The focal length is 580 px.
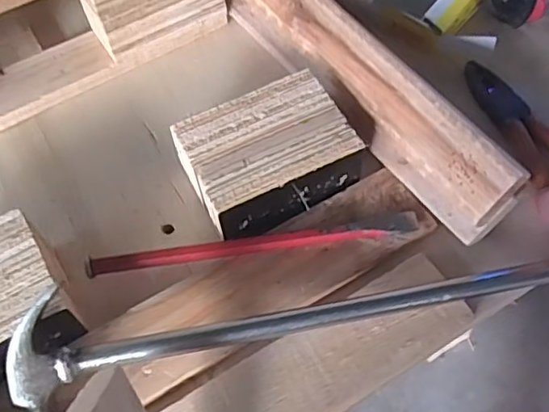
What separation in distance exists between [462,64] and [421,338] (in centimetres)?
27.1

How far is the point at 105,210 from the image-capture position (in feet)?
1.567

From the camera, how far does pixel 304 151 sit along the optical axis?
1.396 ft

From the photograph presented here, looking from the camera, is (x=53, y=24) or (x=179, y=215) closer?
(x=179, y=215)

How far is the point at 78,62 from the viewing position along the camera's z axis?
55.3 centimetres

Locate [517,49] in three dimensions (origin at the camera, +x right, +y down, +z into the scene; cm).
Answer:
(23.0, -14.7, 55.2)

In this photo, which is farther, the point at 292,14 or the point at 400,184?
the point at 292,14

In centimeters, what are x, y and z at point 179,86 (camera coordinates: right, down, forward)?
(-8.8, -11.1, 54.5)

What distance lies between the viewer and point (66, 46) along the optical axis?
571 millimetres

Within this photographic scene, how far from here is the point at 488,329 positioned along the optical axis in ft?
3.562

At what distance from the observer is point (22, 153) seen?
0.515m

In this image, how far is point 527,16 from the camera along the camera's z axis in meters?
0.540

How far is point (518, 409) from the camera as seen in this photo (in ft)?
3.317

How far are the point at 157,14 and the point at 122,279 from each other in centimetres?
24.7

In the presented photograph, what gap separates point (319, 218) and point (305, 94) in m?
0.096

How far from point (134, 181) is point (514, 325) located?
2.818 ft

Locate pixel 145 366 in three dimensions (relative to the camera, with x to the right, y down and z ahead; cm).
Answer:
(-8.7, 10.8, 39.4)

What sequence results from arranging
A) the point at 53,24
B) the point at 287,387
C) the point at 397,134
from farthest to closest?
the point at 53,24, the point at 397,134, the point at 287,387

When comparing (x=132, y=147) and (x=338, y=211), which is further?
(x=132, y=147)

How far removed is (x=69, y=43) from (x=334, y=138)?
0.305 metres

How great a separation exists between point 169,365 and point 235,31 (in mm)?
336

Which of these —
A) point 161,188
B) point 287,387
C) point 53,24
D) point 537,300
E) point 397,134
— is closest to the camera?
point 287,387

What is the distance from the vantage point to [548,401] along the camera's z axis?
1.012m
